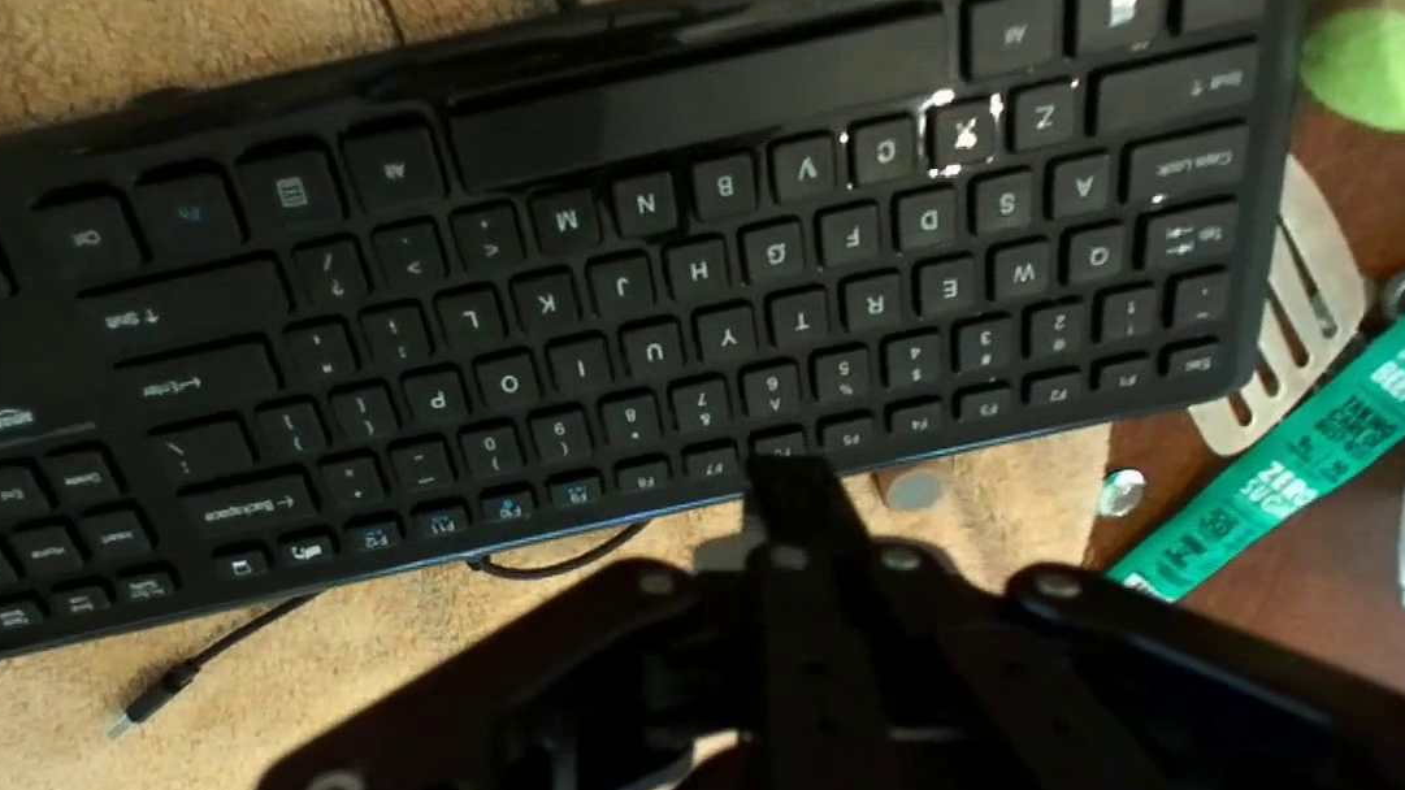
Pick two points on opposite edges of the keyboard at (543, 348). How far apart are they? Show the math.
Real size ≈ 13.2 cm
Endpoints: (476, 34), (582, 529)
Apparent size = √((582 - 476)² + (529 - 34)²) = 506 px
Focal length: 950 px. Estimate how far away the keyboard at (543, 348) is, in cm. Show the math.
Depth = focal length · real size / apparent size = 950 · 13.2 / 506 = 24.8 cm
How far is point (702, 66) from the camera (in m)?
0.210
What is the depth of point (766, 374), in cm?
25.0
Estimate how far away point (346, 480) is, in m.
0.254
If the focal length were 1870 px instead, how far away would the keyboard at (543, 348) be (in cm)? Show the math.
Depth = focal length · real size / apparent size = 1870 · 13.2 / 506 = 48.8 cm
